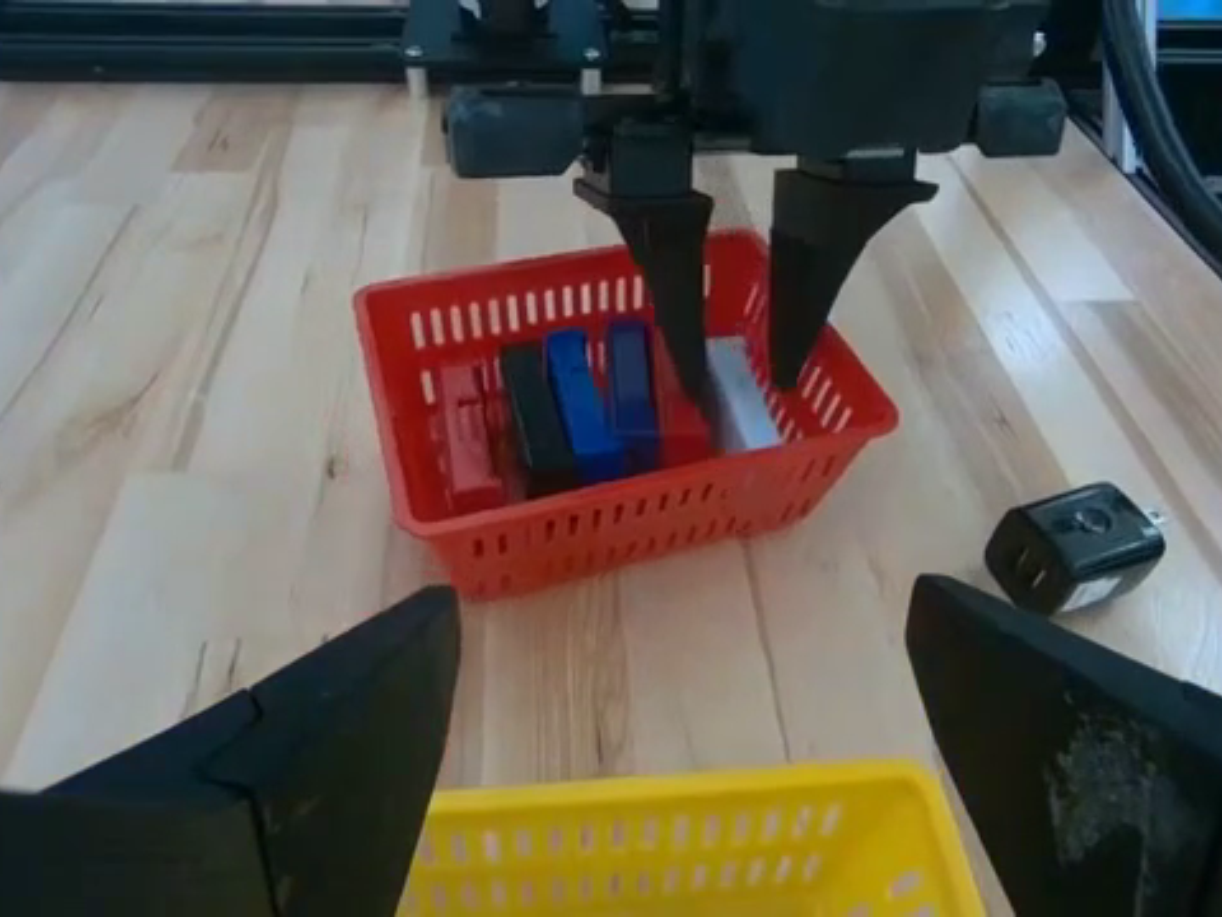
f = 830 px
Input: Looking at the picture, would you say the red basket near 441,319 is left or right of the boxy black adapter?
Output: left
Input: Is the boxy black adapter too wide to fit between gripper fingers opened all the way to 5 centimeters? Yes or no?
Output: no
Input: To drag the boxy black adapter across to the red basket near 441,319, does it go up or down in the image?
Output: up
